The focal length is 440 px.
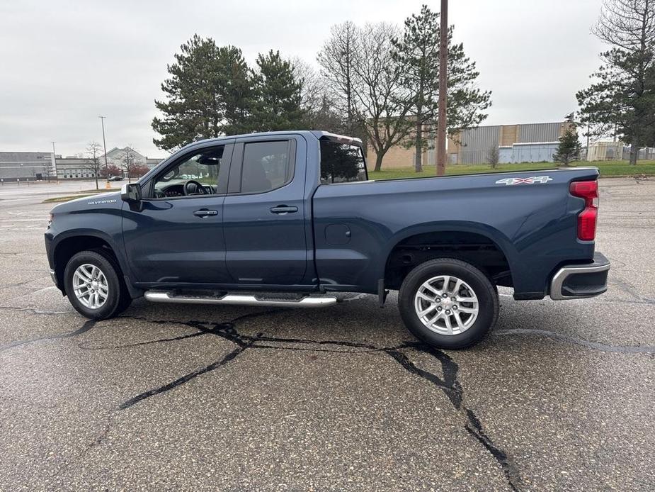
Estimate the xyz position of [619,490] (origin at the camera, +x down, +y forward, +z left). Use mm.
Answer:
(1193, 2164, -1427)

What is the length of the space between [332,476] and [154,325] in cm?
307

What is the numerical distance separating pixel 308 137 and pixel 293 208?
0.76 m

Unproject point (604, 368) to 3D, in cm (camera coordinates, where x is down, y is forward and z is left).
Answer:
(95, 344, -215)

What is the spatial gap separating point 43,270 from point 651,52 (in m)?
38.1

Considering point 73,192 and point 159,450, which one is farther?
point 73,192

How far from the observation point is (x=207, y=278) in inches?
178

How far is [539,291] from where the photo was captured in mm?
3650

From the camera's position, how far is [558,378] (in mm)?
3322

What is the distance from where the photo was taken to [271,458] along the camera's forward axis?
249 cm

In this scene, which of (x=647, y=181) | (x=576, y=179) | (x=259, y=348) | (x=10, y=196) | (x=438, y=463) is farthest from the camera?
(x=10, y=196)

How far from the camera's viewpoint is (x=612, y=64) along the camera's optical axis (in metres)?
32.3

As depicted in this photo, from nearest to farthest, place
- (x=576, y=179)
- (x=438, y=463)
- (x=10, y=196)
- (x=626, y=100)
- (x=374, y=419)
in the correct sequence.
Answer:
(x=438, y=463)
(x=374, y=419)
(x=576, y=179)
(x=626, y=100)
(x=10, y=196)

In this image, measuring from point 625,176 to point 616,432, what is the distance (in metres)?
28.6

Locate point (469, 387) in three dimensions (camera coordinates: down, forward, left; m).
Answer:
(1.03, 3.22, -1.04)

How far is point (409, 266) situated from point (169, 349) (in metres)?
2.36

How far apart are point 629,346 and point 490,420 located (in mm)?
1903

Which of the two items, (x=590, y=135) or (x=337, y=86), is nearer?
(x=590, y=135)

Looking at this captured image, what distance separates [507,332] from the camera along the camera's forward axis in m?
4.24

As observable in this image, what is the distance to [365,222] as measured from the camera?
12.8ft

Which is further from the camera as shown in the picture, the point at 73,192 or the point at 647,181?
the point at 73,192

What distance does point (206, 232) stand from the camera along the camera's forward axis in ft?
14.4

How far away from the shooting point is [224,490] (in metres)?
2.26
